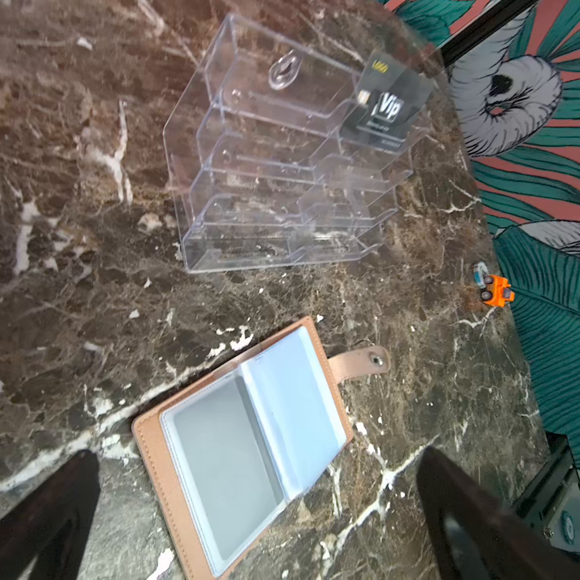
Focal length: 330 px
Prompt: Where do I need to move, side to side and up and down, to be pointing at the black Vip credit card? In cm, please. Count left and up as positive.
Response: -10.5, 9.7

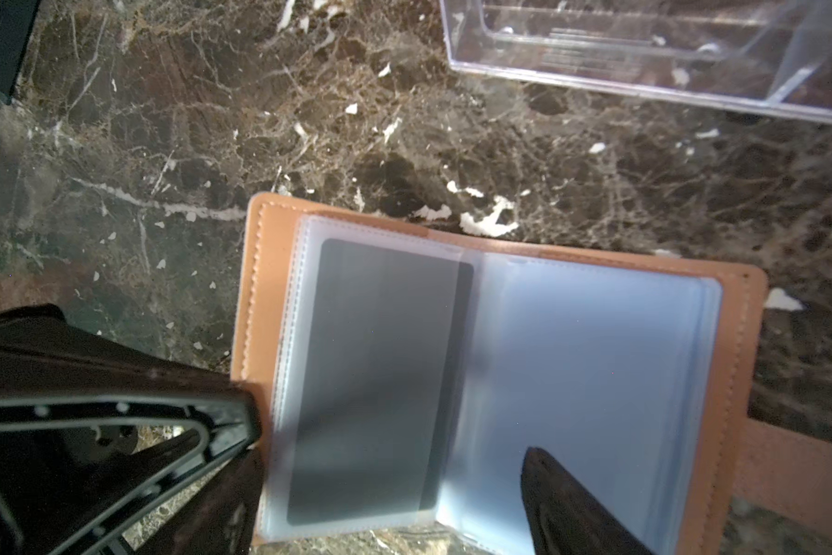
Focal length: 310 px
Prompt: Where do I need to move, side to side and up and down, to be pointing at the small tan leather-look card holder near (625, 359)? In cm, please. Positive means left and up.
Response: -7.2, 2.6

